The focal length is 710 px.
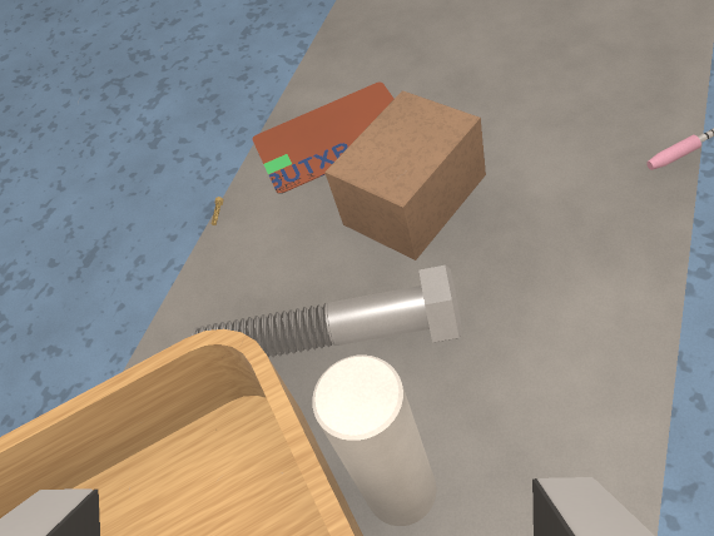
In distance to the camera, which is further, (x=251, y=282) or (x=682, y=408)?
(x=251, y=282)

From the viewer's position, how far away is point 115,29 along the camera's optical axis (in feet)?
1.732

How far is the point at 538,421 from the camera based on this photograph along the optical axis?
284 mm

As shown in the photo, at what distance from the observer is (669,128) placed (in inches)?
14.15

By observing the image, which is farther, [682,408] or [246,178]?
[246,178]

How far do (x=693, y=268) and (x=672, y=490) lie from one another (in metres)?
0.101

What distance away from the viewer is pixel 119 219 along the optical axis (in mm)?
404

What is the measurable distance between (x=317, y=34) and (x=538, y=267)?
23.9 cm

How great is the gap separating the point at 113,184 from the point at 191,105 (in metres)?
0.074

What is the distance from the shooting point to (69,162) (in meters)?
0.445

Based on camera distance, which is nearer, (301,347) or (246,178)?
(301,347)

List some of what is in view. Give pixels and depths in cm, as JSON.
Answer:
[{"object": "bolt", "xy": [358, 318], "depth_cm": 30.2}, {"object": "card", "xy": [318, 137], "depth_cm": 40.9}, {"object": "box", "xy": [408, 173], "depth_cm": 32.1}, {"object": "cylinder", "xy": [376, 437], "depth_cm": 20.5}, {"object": "plug", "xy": [680, 149], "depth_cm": 34.1}]

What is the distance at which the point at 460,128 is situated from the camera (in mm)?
331

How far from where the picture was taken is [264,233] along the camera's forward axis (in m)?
0.375

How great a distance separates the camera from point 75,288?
38.0cm

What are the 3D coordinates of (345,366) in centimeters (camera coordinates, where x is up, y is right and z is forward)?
(-3.0, -0.4, 21.8)

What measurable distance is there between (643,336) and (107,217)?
11.52 inches

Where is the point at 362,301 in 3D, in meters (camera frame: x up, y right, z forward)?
(-0.014, 0.002, 0.306)
